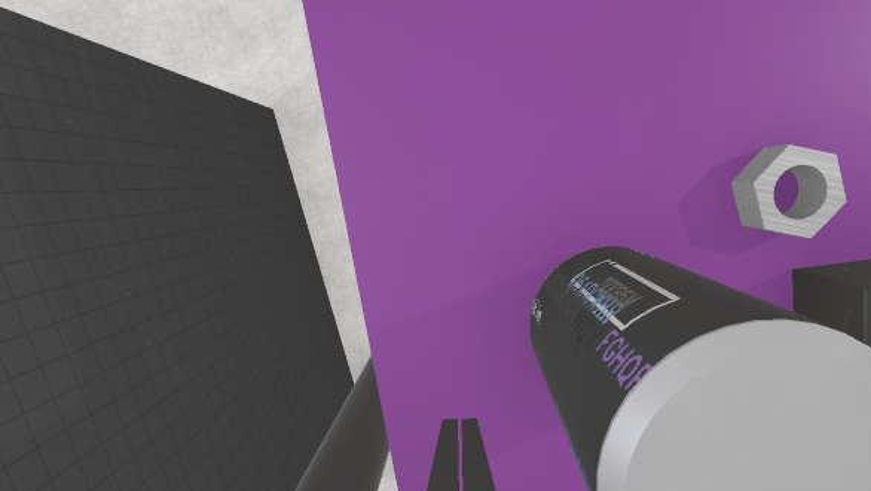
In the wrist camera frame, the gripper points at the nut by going up.
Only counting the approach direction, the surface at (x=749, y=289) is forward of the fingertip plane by 11.2 centimetres.
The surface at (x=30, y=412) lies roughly 38.4 centimetres from the fingertips.
